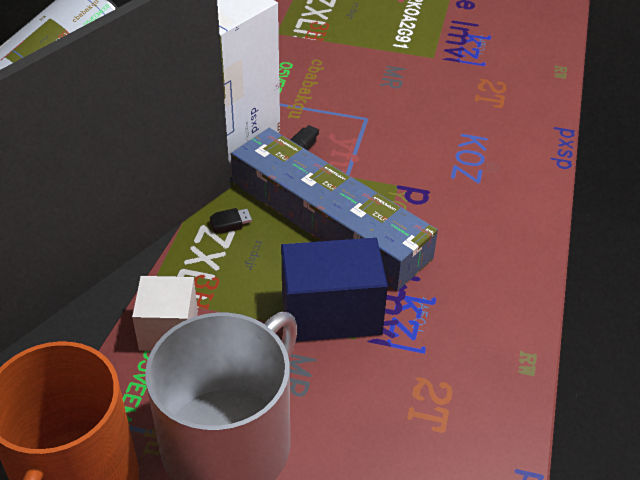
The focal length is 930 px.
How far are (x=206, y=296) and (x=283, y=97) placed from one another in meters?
0.267

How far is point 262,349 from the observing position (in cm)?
63.5

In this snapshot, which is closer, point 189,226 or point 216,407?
point 216,407

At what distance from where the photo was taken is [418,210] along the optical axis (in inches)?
32.44

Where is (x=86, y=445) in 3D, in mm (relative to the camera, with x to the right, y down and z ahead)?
(-137, 120, 546)

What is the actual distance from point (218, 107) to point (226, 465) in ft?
1.008

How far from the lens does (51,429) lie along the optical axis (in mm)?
646

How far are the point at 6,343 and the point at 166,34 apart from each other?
0.859 ft

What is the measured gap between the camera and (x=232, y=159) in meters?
0.822

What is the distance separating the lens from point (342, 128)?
2.956 ft

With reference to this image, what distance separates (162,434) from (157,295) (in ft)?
0.436

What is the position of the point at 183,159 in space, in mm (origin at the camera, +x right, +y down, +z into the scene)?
(-112, -66, 765)

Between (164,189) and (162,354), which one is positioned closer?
(162,354)

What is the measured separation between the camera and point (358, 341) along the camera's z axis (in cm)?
72.2

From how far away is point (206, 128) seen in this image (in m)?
0.768

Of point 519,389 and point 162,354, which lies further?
point 519,389

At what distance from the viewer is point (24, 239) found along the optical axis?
66.7 cm

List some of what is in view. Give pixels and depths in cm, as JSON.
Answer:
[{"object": "box", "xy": [332, 203], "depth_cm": 77.5}, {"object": "plug", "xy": [229, 220], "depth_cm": 79.7}]
